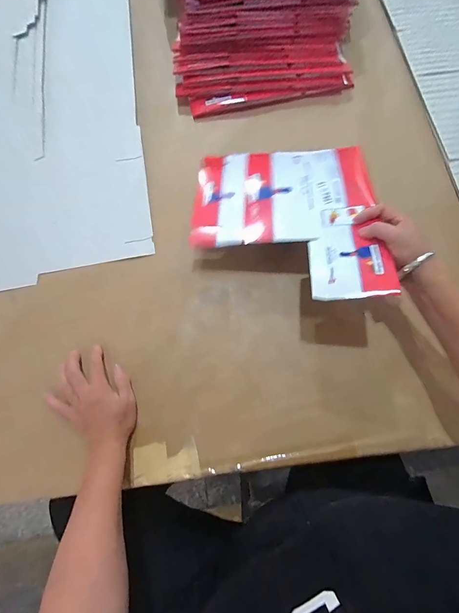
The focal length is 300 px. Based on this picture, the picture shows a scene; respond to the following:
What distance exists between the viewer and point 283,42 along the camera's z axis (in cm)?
63.4

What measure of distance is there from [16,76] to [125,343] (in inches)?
24.46

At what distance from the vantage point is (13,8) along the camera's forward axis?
0.708 meters

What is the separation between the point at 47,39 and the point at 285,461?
979 millimetres

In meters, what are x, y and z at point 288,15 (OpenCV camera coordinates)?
(0.117, -0.574, 0.612)

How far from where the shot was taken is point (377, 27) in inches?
26.13

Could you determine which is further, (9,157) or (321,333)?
(9,157)

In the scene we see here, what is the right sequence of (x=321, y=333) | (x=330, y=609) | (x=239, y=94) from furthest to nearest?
(x=239, y=94) → (x=321, y=333) → (x=330, y=609)

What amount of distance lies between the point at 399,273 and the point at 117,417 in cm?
43.9

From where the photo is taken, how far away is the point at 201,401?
474mm

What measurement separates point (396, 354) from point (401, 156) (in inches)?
15.08

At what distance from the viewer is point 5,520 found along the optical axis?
1075 mm

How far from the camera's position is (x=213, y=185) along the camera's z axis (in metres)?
0.553

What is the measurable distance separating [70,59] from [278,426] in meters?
0.863

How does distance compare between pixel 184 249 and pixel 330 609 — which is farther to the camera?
pixel 184 249

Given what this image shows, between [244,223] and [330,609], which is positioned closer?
[330,609]

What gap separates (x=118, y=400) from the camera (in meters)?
0.445

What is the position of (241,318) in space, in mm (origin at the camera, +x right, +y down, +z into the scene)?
(21, 21, 514)

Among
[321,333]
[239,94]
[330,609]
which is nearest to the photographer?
[330,609]

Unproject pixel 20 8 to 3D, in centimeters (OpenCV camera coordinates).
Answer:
(-46.6, -66.3, 70.9)

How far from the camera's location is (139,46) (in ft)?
2.278

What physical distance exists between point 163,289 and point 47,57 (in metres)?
0.594

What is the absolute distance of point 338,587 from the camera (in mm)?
210
